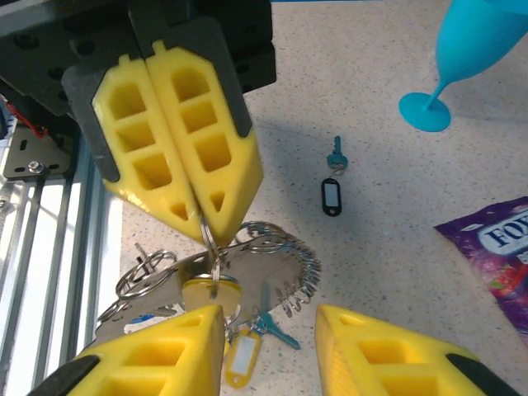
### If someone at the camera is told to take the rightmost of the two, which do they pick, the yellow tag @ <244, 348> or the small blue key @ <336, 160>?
The small blue key

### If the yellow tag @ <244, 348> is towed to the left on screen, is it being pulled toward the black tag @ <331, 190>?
No

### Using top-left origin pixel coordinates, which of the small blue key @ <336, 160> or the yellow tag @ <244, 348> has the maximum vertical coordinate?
The yellow tag

